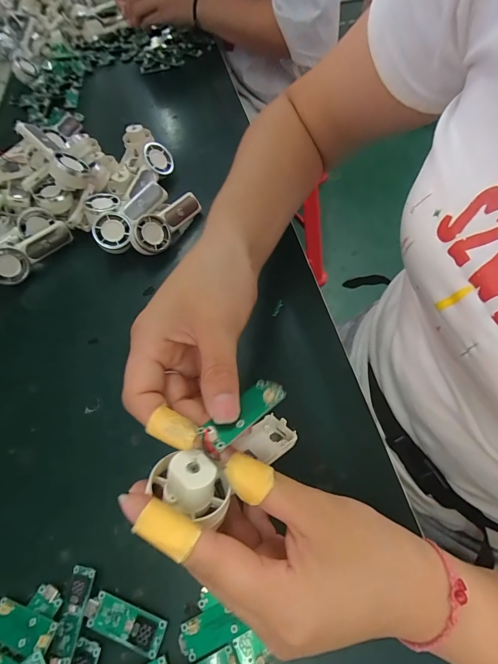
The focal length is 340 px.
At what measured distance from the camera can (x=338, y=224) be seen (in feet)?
4.19

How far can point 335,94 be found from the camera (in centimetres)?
29.9

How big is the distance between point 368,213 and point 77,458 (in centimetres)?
131.1

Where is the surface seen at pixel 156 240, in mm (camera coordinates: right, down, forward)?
(-97, -96, 359)

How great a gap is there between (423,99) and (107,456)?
343mm

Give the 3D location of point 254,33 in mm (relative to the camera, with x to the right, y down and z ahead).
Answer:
(10, -525, 605)

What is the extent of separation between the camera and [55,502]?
0.25 meters

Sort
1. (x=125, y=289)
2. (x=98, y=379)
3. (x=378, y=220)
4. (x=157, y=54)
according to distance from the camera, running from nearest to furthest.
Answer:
(x=98, y=379)
(x=125, y=289)
(x=157, y=54)
(x=378, y=220)

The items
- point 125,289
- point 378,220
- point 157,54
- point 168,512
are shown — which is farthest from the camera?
point 378,220

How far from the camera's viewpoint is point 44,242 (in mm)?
372

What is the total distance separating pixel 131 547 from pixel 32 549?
0.07 m

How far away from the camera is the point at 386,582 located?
0.15 meters

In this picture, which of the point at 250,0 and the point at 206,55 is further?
the point at 206,55

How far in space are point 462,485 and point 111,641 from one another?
0.892 ft

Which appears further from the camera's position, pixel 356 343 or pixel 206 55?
pixel 206 55

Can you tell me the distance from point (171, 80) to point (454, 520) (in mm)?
757

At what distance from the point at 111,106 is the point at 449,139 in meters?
0.62

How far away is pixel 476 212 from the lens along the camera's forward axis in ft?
0.54

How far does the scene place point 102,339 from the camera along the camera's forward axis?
0.33 meters

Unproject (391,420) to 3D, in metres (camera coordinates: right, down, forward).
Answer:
(0.138, 0.085, 0.332)

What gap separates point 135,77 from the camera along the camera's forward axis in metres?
0.63

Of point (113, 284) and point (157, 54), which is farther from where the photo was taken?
point (157, 54)

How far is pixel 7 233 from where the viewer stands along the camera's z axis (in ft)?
1.22
